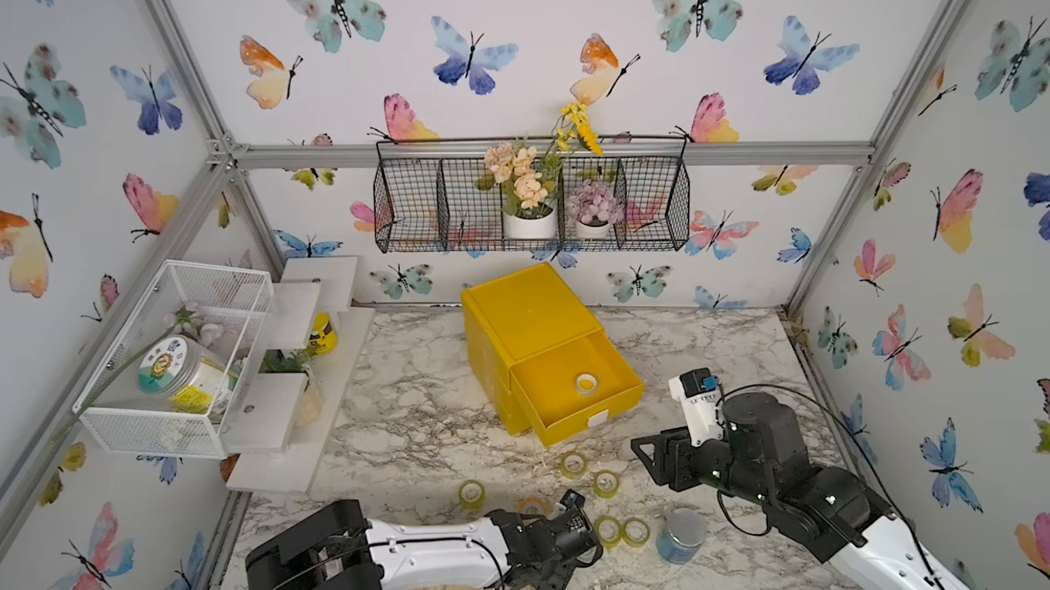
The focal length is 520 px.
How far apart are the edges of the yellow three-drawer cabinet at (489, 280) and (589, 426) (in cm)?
34.5
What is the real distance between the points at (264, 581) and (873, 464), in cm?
105.5
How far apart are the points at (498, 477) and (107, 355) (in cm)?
61.1
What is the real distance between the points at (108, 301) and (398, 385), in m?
0.51
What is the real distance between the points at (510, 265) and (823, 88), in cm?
61.5
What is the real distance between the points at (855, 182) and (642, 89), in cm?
46.4
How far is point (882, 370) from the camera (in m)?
0.97
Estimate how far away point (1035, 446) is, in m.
0.67
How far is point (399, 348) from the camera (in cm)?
116.5
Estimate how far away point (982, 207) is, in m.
0.76
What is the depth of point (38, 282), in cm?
63.0
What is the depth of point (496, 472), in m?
0.97
